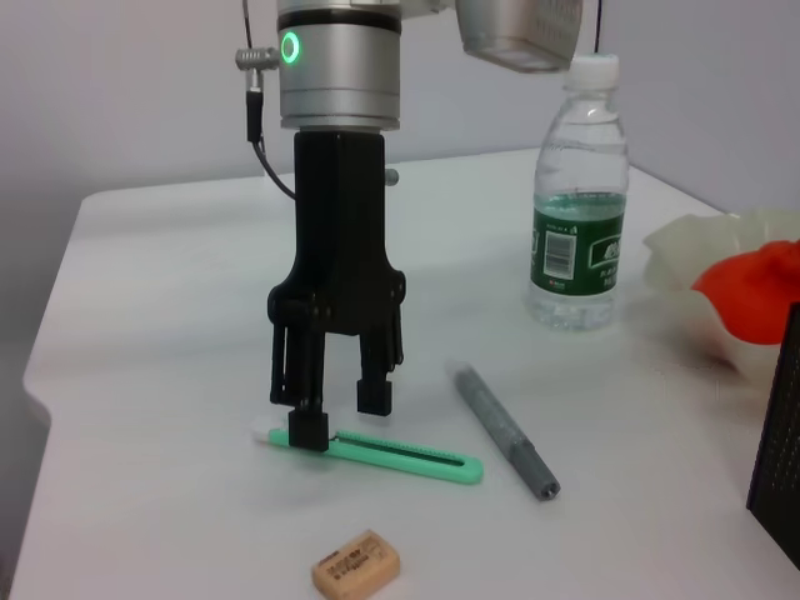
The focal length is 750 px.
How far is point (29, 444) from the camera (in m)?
0.947
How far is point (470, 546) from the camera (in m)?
0.348
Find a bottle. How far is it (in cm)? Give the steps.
Position in the image: (581, 168)
Endpoints: (573, 328), (588, 55)
Apparent span = sqrt((588 - 573)^2 + (328 - 55)^2) = 273 px
Real span ≈ 18.0 cm
Distance from the camera = focal length * real span / apparent span = 750 * 18.0 / 273 = 49.5 cm
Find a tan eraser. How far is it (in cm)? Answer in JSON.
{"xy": [365, 563], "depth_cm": 32.6}
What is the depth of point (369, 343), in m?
0.398
